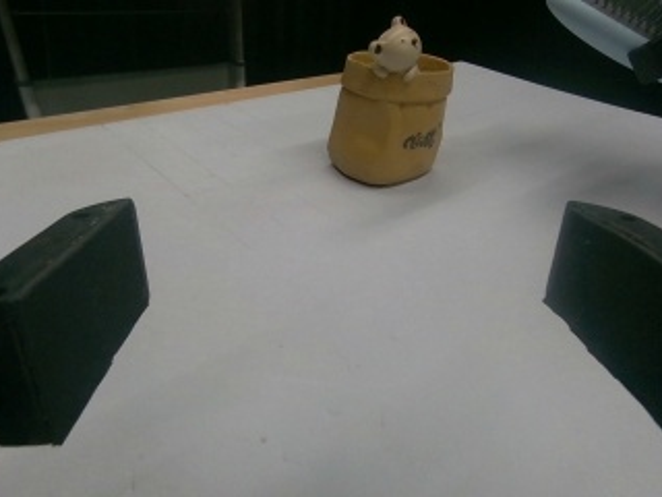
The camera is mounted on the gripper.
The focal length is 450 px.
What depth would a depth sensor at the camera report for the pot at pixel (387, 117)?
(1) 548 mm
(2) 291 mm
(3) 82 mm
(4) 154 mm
2
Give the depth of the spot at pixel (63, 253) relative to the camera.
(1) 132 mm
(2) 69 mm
2
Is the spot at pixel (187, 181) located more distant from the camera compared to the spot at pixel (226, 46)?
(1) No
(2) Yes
1
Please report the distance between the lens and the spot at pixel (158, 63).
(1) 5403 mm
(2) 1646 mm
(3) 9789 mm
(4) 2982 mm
2
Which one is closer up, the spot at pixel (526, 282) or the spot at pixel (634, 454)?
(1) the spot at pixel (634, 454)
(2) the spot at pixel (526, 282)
1
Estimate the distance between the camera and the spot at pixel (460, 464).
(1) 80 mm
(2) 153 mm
2
